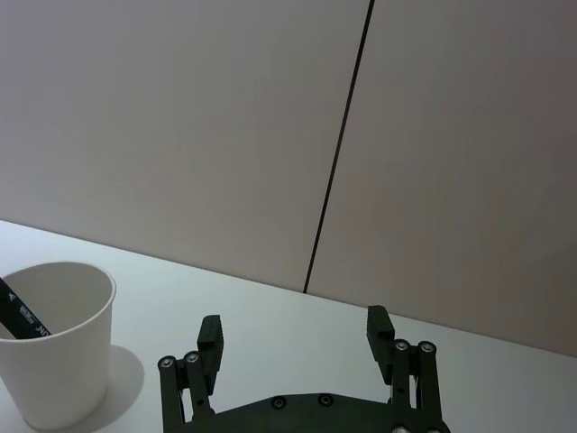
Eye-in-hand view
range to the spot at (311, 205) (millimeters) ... 440
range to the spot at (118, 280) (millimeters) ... 457
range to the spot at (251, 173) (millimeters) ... 436
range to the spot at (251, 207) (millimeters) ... 456
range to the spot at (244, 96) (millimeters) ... 397
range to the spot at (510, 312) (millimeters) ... 454
